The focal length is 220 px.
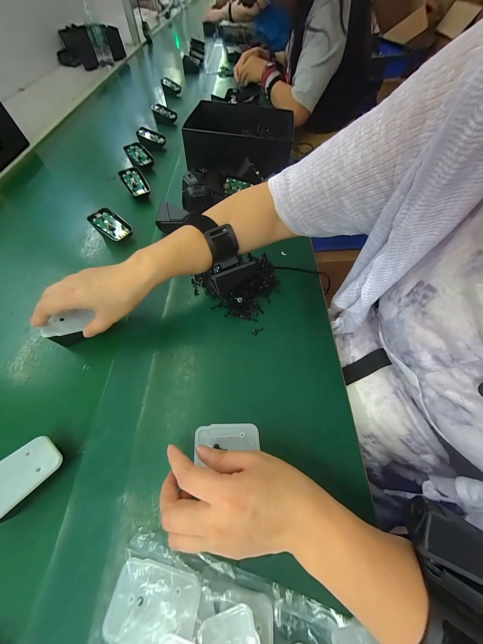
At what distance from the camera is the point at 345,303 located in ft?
0.92

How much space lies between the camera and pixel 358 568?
157 millimetres

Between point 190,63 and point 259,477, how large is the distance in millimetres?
1455

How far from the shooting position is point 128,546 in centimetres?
19.7

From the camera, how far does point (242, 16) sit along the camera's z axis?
1262mm

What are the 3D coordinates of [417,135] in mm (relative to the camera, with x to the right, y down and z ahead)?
(132, -140, 167)

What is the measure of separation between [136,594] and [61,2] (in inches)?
62.16

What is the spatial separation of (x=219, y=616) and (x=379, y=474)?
0.815ft

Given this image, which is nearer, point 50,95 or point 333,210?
point 333,210

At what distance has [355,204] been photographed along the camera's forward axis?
0.740 feet

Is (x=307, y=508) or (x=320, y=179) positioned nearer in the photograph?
(x=307, y=508)

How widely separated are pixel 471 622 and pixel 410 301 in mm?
213

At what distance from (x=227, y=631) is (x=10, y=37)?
1656 mm

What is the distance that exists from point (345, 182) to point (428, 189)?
2.75 inches

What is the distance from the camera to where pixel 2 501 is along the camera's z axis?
0.19m

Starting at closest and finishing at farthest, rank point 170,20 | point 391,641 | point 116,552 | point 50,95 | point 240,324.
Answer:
1. point 391,641
2. point 116,552
3. point 240,324
4. point 50,95
5. point 170,20

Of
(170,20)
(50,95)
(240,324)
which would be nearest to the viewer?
(240,324)

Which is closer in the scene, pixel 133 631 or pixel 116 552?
pixel 133 631

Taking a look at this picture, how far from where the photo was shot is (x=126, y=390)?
278 millimetres

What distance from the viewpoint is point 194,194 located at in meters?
0.38

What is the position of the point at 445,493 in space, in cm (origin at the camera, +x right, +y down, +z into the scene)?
(20.7, 17.4, 22.6)

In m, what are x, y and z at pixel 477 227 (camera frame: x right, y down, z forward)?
(0.157, -0.063, 0.148)

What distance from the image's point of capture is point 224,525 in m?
0.16
